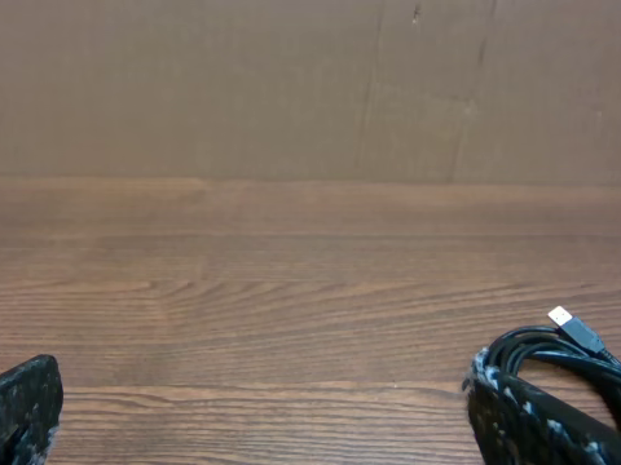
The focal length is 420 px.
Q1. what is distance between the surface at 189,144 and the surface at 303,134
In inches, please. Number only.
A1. 6.4

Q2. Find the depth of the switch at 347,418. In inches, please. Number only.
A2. switch not found

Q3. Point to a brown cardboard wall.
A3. 271,84

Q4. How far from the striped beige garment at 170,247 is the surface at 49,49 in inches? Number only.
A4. no striped beige garment in view

